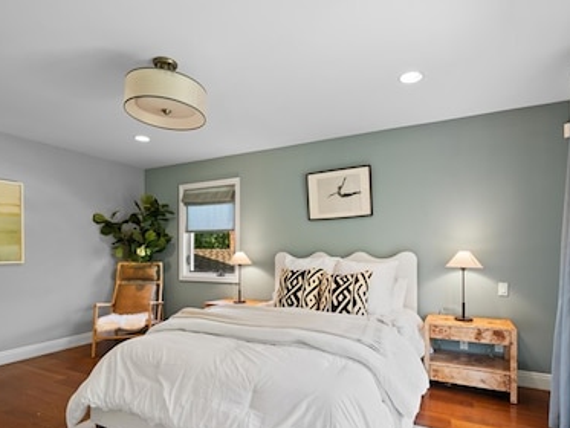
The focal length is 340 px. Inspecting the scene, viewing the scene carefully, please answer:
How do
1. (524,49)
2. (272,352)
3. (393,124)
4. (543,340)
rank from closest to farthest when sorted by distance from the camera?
(272,352) → (524,49) → (543,340) → (393,124)

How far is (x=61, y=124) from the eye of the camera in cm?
348

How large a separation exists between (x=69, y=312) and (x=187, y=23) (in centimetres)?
374

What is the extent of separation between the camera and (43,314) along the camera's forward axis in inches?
152

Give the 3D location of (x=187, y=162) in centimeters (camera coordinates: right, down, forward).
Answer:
(-134, -66, 481)

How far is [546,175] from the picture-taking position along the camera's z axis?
276cm

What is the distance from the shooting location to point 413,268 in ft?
10.3

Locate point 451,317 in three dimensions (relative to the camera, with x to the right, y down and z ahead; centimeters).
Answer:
(149, 93, 284)

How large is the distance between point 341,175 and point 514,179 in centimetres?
157

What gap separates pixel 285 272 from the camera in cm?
316

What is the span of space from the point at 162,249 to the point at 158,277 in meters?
0.47

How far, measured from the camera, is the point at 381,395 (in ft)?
4.99

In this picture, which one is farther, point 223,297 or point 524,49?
point 223,297

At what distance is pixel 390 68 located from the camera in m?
2.35

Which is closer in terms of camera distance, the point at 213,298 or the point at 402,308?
the point at 402,308

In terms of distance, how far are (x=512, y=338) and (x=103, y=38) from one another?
3.39 m

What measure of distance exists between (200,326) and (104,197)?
329 centimetres

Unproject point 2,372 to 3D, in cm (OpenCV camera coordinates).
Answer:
(-275, 157, 323)

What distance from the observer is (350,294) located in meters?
2.70

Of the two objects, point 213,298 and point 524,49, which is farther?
point 213,298

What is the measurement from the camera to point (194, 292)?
4593 mm

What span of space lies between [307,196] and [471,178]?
64.6 inches

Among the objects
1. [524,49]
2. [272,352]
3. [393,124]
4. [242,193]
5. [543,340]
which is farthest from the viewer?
[242,193]
